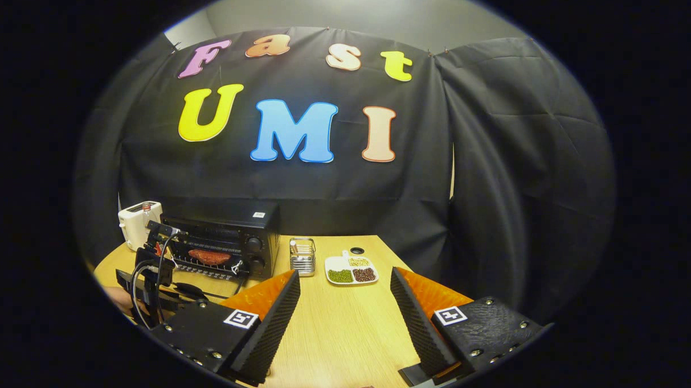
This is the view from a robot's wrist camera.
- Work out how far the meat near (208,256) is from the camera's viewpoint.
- approx. 362mm
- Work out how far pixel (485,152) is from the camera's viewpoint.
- approx. 628mm
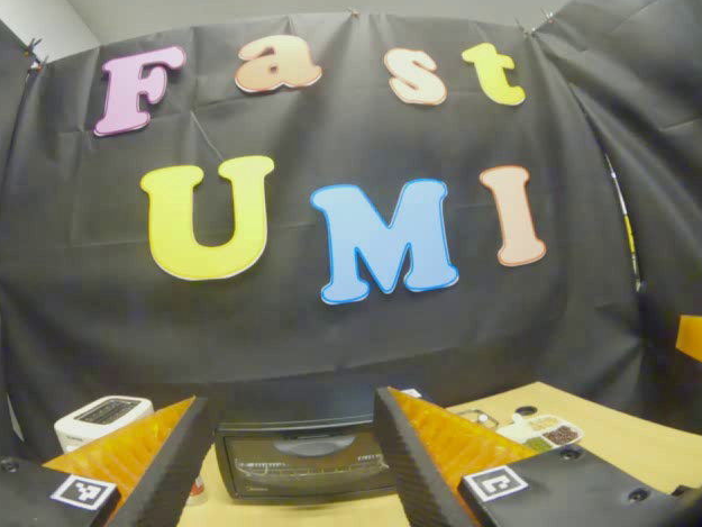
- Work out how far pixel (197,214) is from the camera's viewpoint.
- approx. 803mm
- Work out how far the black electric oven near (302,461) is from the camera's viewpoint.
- approx. 464mm
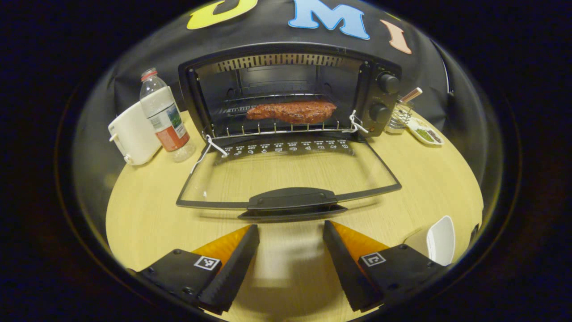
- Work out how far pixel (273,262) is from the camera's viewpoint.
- approx. 122mm
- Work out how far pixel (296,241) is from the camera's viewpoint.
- approx. 140mm
